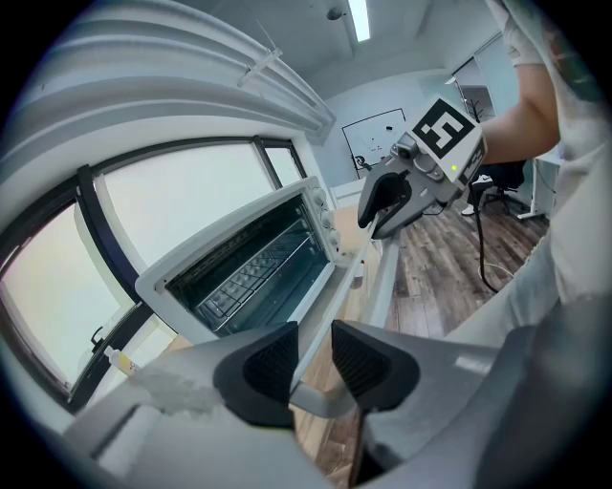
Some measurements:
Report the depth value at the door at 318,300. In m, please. About 0.362 metres
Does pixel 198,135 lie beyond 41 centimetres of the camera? Yep
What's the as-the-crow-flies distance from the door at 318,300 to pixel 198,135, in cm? About 150.1 centimetres
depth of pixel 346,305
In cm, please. About 31.0 centimetres
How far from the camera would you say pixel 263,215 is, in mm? About 263 millimetres
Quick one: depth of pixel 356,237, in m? About 0.556 metres
